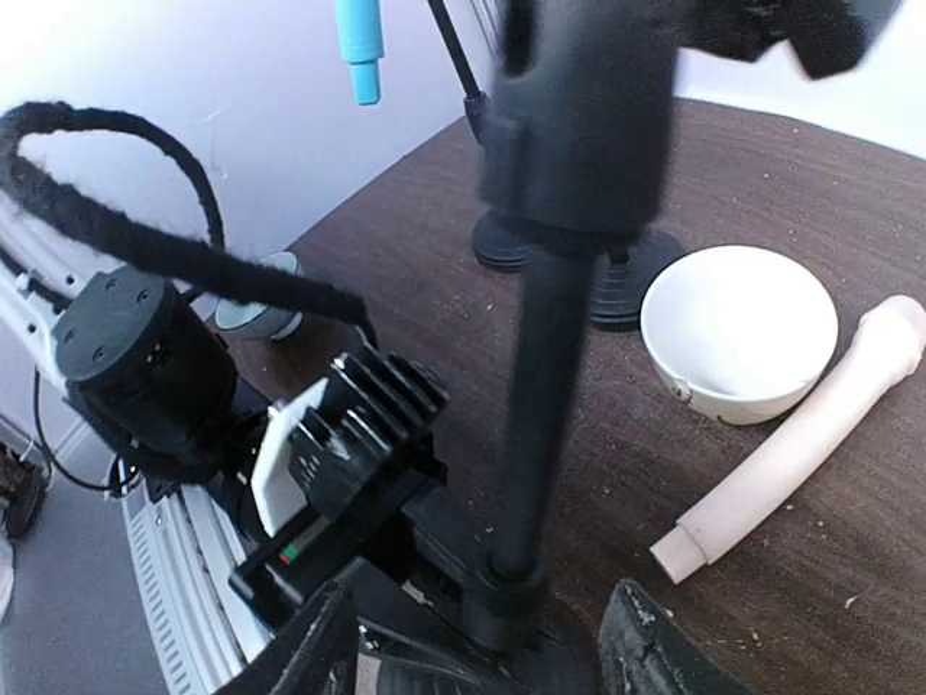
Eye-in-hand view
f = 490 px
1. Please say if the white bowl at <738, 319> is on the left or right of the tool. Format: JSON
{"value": "right"}
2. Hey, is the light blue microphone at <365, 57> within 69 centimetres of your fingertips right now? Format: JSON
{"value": true}
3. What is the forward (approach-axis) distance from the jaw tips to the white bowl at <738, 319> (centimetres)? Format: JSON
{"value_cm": 21.0}
